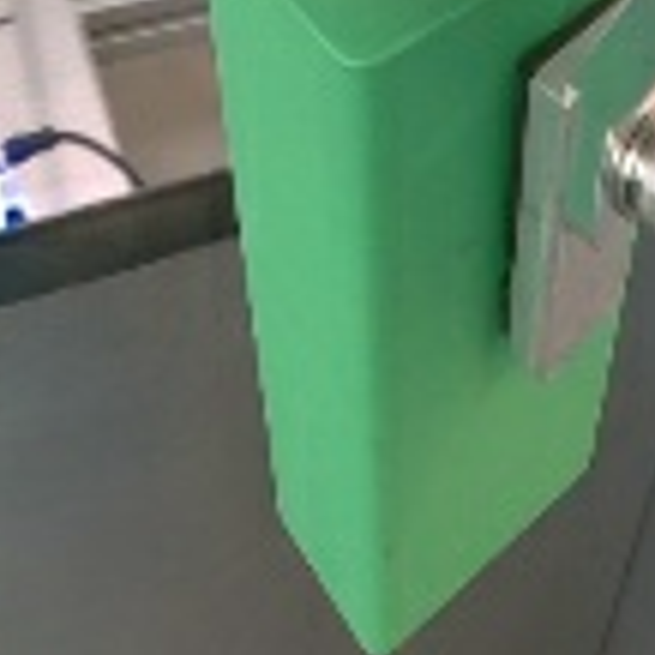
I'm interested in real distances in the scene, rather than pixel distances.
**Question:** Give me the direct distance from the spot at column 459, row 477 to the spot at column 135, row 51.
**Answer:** 641mm

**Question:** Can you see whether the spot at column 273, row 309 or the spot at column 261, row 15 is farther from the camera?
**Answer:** The spot at column 273, row 309

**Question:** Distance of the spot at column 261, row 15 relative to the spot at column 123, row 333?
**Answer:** 232mm

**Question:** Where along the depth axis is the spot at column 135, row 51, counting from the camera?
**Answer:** 758mm

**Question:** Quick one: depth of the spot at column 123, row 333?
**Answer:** 346mm

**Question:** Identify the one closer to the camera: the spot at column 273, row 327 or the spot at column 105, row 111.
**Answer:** The spot at column 273, row 327

